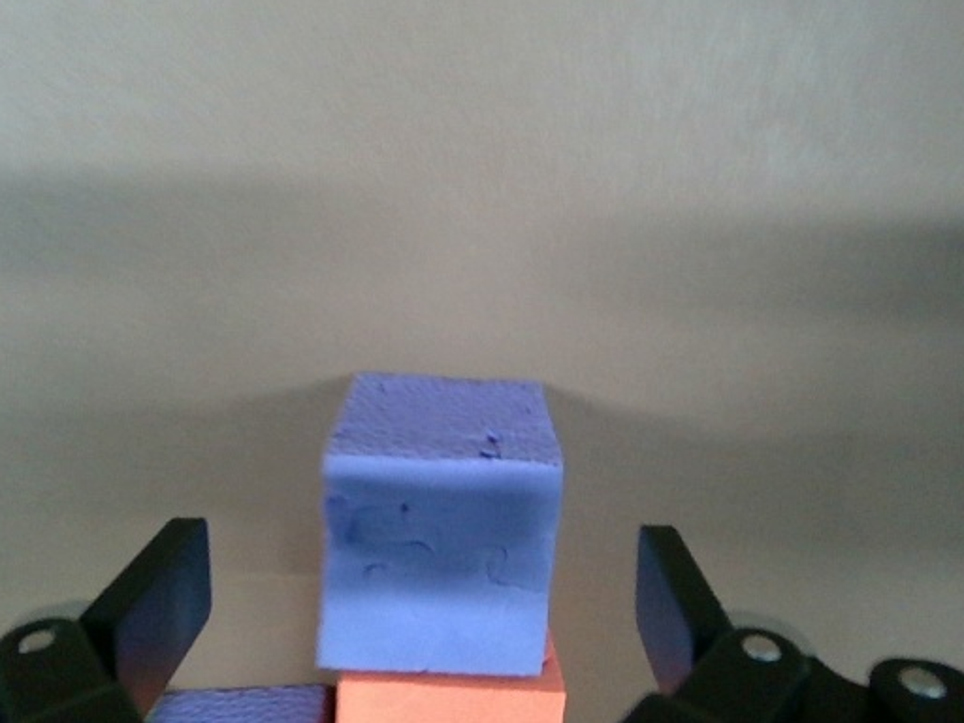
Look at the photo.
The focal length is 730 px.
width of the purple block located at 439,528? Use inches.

2.1 inches

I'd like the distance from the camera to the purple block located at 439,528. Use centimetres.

16.8 centimetres

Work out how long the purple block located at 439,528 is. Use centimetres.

8.0 centimetres

